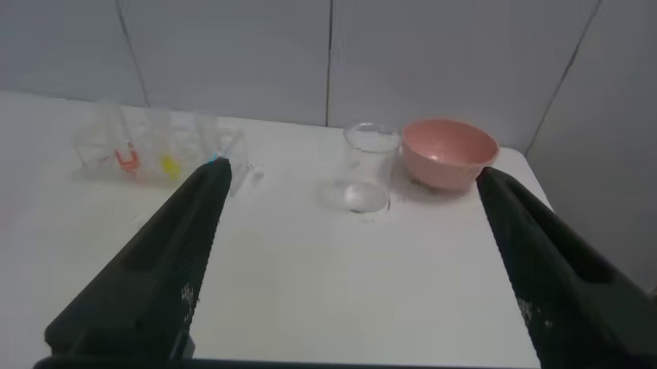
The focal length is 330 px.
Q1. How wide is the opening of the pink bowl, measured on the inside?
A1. approximately 13.7 cm

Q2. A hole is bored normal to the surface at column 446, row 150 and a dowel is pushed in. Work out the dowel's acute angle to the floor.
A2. approximately 49°

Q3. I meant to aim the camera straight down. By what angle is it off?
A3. approximately 52°

